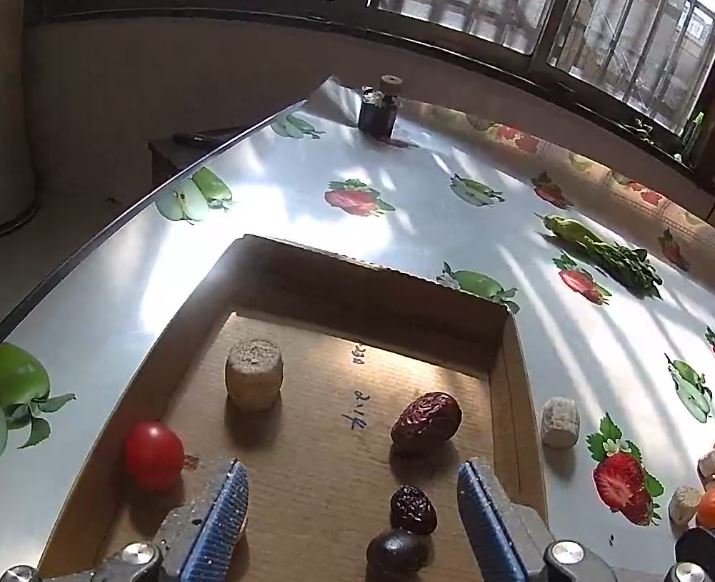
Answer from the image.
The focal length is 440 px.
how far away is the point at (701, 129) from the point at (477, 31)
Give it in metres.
0.830 m
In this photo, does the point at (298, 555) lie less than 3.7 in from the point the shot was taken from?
no
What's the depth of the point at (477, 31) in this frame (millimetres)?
1228 mm
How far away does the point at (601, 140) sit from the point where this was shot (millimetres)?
1182 mm
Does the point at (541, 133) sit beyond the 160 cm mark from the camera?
no
